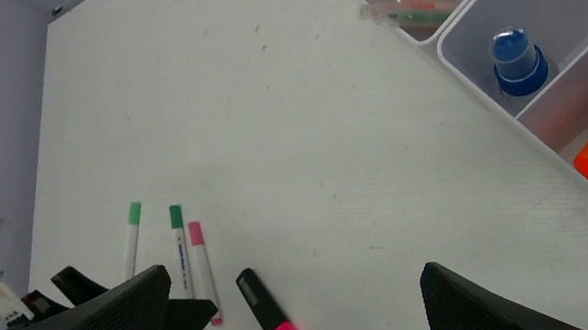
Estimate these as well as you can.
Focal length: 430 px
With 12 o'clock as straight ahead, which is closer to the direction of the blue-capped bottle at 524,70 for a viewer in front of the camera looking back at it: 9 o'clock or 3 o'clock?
9 o'clock
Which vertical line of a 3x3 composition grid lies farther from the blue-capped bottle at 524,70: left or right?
left
